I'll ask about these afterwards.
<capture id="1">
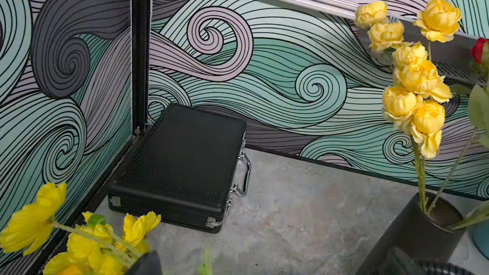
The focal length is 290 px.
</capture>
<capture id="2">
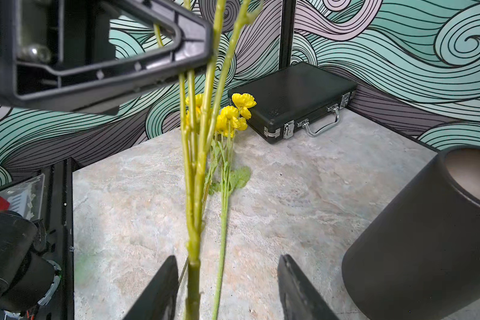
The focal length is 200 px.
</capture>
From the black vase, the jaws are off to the left as seen in the photo.
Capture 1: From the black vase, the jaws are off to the left as seen in the photo.
